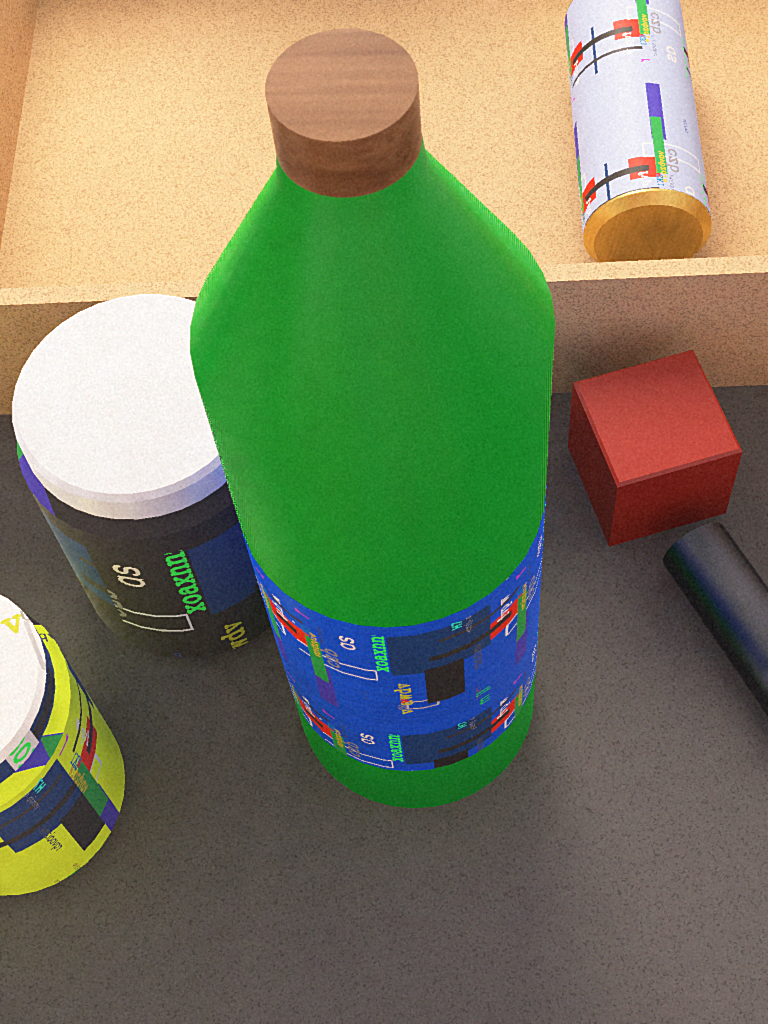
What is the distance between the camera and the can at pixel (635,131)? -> 61.7 centimeters
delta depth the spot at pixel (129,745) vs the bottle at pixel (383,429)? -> 22.9 centimeters
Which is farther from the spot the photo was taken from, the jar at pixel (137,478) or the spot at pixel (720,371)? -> the spot at pixel (720,371)
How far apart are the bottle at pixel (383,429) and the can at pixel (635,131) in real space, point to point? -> 33.5 centimeters
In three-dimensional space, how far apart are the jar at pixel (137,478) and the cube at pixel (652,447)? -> 19.4 centimeters
